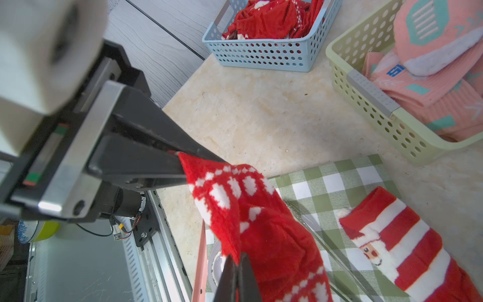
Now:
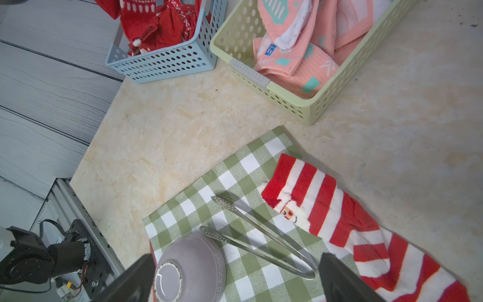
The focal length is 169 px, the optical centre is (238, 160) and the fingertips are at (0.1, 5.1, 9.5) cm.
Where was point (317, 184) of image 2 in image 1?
[417, 235]
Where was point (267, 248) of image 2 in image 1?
[331, 276]
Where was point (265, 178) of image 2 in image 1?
[346, 204]
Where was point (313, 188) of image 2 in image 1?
[411, 237]
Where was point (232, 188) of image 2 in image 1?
[304, 200]
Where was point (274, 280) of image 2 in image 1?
out of view
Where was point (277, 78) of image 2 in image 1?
[404, 105]
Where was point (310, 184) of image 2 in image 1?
[408, 232]
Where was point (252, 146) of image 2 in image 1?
[340, 165]
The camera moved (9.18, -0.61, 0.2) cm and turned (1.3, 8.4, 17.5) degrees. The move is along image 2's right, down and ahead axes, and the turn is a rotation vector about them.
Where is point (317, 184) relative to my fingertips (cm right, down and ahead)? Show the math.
Same point in image 1: (417, 235)
Lens distortion: small
Without the rotation = (417, 235) rotated by (-1.3, -8.4, -17.5) degrees = (384, 182)
Disparity in x = 384 - 317 = 67 px
Pixels from centre = 384 - 238 = 146 px
Depth = (focal length * move right - pixels from centre * move ahead) / disparity = (169 * 9.18 - 146 * 0.2) / 67 = (1551.42 - 29.2) / 67 = 1522.22 / 67 = 22.7 cm
Right of the camera ~ 10.6 cm
Down from the camera ~ 3.0 cm
From the fingertips = (right, down, depth) - fingertips = (10.6, 3.0, 22.7) - (0.1, 5.1, 9.5) = (10.5, -2.1, 13.2) cm
Between the fingers? no
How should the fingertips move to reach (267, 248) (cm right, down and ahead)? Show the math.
Same point in image 1: (331, 276)
Lens distortion: small
Without the rotation = (331, 276) rotated by (-1.3, -8.4, -17.5) degrees = (330, 244)
Disparity in x = 330 - 267 = 63 px
Pixels from centre = 330 - 238 = 92 px
Depth = (focal length * move right - pixels from centre * move ahead) / disparity = (169 * 9.18 - 92 * 0.2) / 63 = (1551.42 - 18.4) / 63 = 1533.02 / 63 = 24.3 cm
Right of the camera ~ 4.1 cm
Down from the camera ~ 11.7 cm
From the fingertips = (right, down, depth) - fingertips = (4.1, 11.7, 24.3) - (0.1, 5.1, 9.5) = (4.0, 6.6, 14.8) cm
Between the fingers? no
